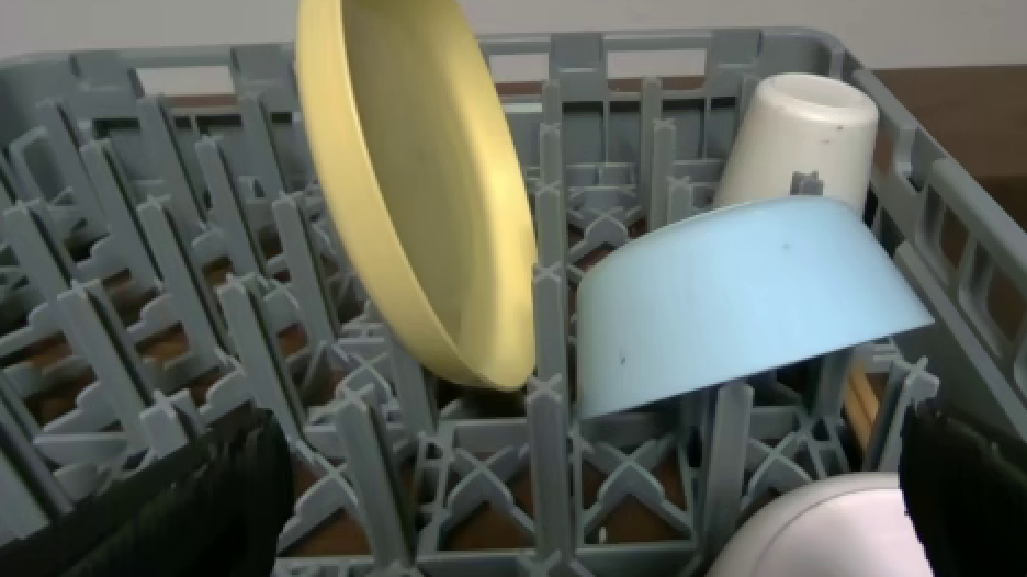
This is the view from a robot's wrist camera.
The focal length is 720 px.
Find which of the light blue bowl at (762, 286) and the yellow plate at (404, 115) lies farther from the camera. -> the yellow plate
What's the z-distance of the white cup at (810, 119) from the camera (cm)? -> 31 cm
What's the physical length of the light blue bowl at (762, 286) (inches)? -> 4 in
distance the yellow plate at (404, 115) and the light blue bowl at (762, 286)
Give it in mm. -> 170 mm
